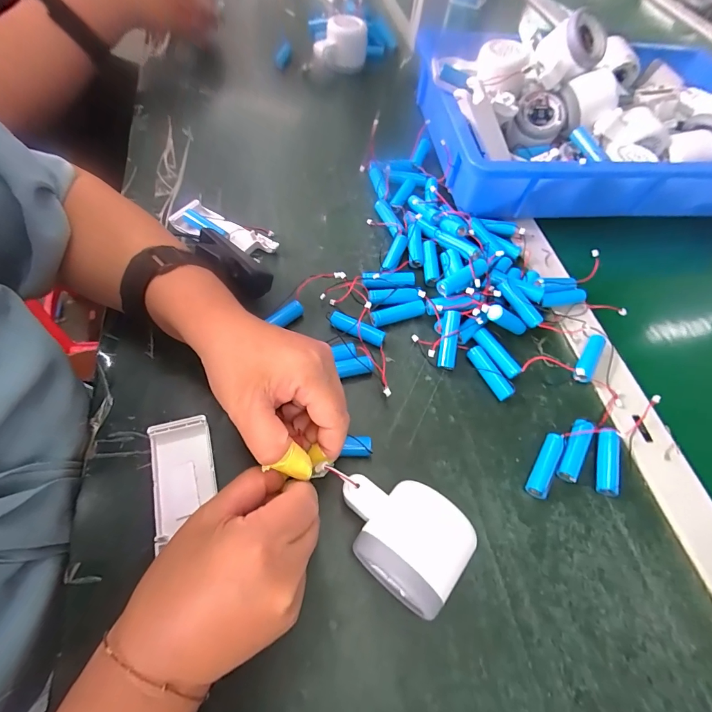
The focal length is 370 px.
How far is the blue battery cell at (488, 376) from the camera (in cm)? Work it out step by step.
Edge pixels: (470, 348), (509, 397)
Actual span: about 5.4 cm
Span in pixels = sqrt((509 - 470)^2 + (397 - 348)^2) = 63 px
Depth = focal length * actual span / span in pixels = 370 * 5.4 / 63 = 31.7 cm
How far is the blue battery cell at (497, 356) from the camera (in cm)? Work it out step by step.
Edge pixels: (476, 330), (517, 376)
Actual span: about 5.3 cm
Span in pixels = sqrt((517 - 476)^2 + (376 - 330)^2) = 62 px
Depth = focal length * actual span / span in pixels = 370 * 5.3 / 62 = 31.6 cm
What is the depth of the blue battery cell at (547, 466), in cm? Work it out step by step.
Edge pixels: (556, 433), (533, 496)
Actual span: about 5.2 cm
Span in pixels = sqrt((556 - 533)^2 + (496 - 433)^2) = 67 px
Depth = focal length * actual span / span in pixels = 370 * 5.2 / 67 = 28.7 cm
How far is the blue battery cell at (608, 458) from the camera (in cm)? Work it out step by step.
Edge pixels: (608, 428), (607, 495)
Actual span: about 5.1 cm
Span in pixels = sqrt((608 - 607)^2 + (495 - 428)^2) = 67 px
Depth = focal length * actual span / span in pixels = 370 * 5.1 / 67 = 28.2 cm
